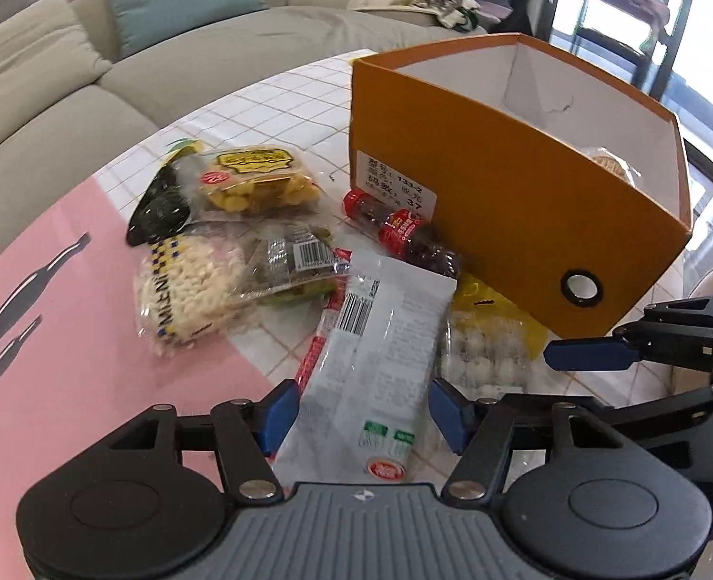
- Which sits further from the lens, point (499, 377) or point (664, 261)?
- Between point (499, 377) and point (664, 261), the one that lies farther from the camera is point (499, 377).
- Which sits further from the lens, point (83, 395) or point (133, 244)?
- Between point (83, 395) and point (133, 244), the one that lies farther from the camera is point (133, 244).
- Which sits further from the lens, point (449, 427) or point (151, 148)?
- Between point (449, 427) and point (151, 148), the one that lies farther from the camera is point (151, 148).
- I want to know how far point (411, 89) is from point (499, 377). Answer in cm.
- As the crow flies, point (411, 89) to point (499, 377) is 17.0 cm.
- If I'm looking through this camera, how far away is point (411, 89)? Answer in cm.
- Point (411, 89) appears at a camera distance of 17.7 cm.
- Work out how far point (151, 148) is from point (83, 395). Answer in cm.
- Point (151, 148) and point (83, 395) are 30.0 cm apart.
